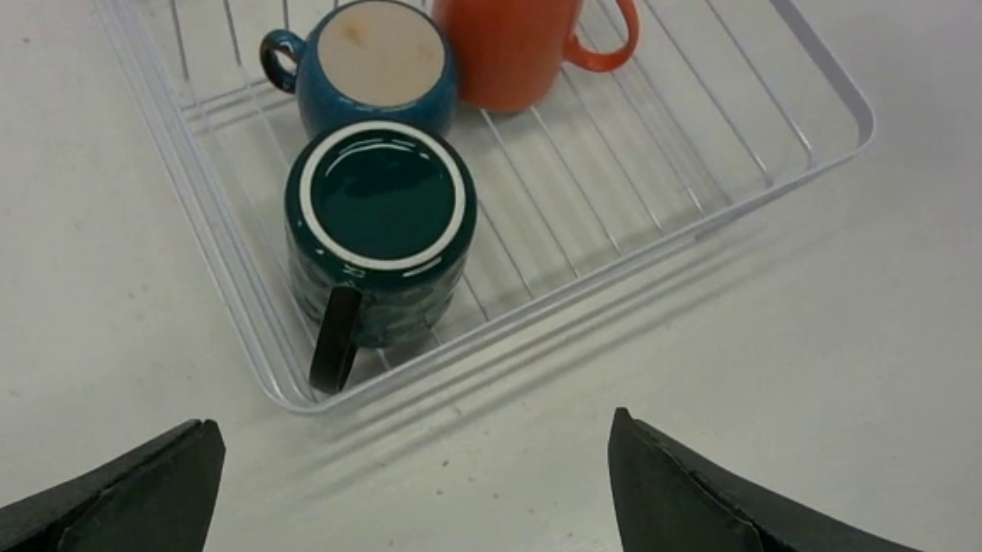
Compared with the right side of the image, does the left side show less or more of the dish rack at (732,109)?
Answer: less
Using top-left origin pixel coordinates, which of the light blue cup at (375,59) or the dark green cup at (378,192) has the minimum vertical coordinate?
Answer: the light blue cup
